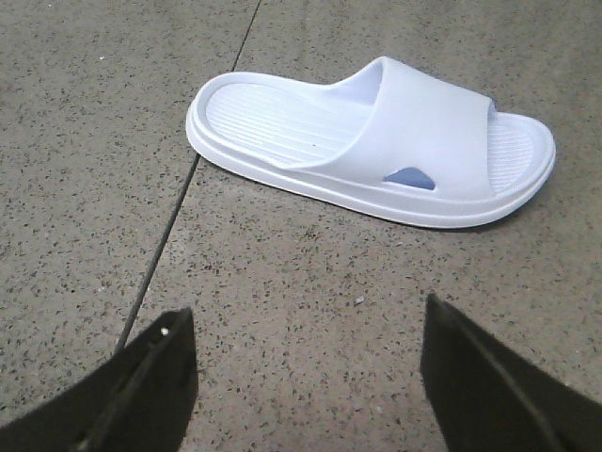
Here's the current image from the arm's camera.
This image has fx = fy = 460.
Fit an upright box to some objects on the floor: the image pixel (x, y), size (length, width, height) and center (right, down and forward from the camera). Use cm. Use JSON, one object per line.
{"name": "white slide sandal", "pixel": [392, 140], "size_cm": [23.3, 9.5, 6.0], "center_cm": [4.2, -6.1, 30.2]}

